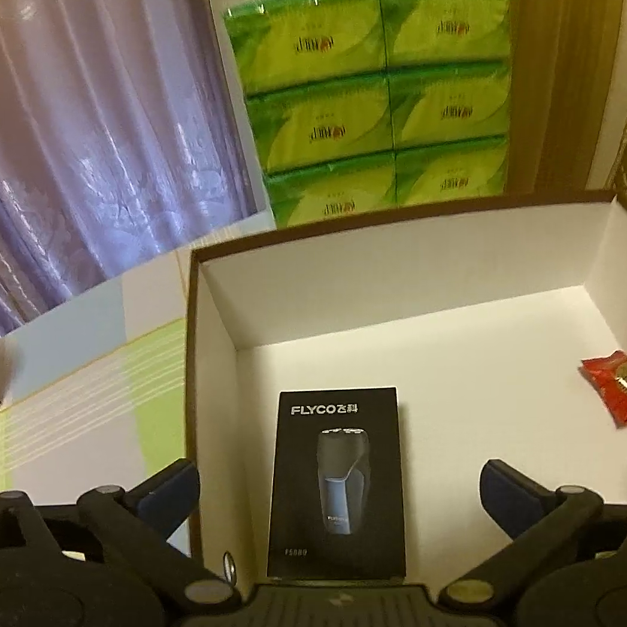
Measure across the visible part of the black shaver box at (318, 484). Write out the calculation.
True size ~ 7.8 cm
Edge pixels: (273, 484), (401, 484)
Size in pixels = 401 - 273 = 128 px
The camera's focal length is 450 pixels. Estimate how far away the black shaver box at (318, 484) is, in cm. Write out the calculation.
Distance = focal length * true size / size in pixels = 450 * 7.8 / 128 = 27.4 cm
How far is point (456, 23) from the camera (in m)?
0.316
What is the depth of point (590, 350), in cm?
35.2
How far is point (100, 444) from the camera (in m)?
0.338
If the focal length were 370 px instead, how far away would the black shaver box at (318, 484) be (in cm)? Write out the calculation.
Distance = focal length * true size / size in pixels = 370 * 7.8 / 128 = 22.5 cm
